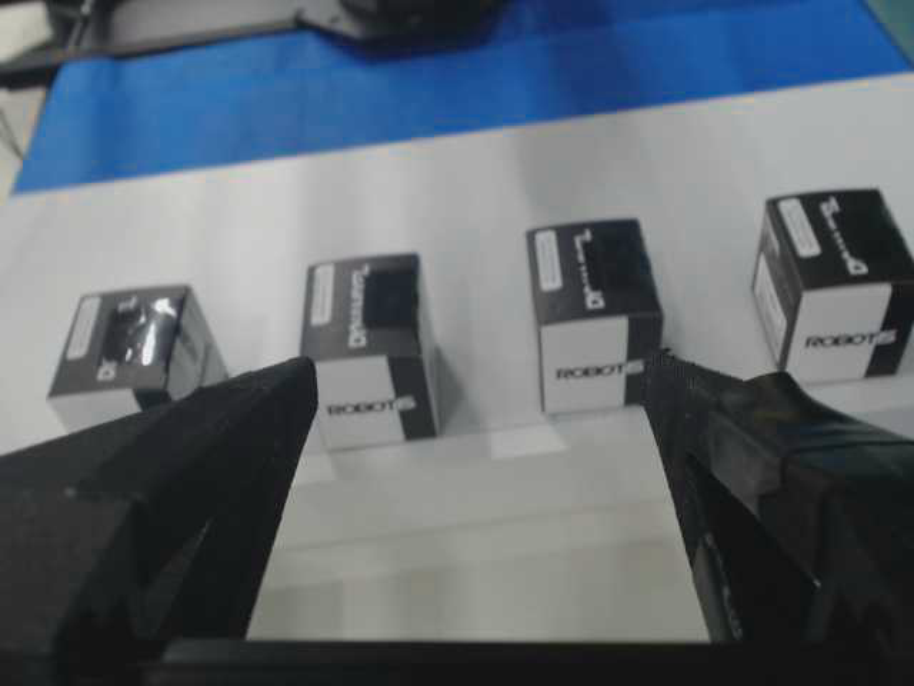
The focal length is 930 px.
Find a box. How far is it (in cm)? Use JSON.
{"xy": [594, 293], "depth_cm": 35.7}
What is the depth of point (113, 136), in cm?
72.1
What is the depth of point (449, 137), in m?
0.53
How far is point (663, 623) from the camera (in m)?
0.40
